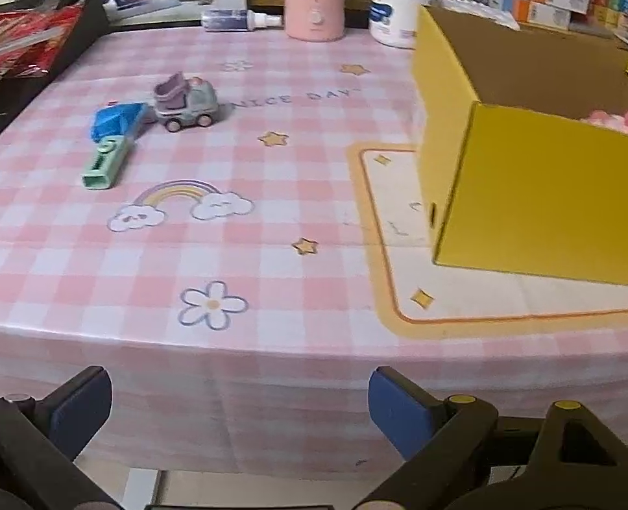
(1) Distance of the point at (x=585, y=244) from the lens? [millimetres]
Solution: About 291 millimetres.
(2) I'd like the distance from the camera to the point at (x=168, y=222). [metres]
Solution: About 0.332 metres.
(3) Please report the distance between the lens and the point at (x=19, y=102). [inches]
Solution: About 18.5 inches.
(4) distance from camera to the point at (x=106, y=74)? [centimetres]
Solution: About 53.7 centimetres.
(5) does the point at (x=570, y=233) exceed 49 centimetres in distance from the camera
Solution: Nope.
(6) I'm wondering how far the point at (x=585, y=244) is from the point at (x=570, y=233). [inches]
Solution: About 0.7 inches.
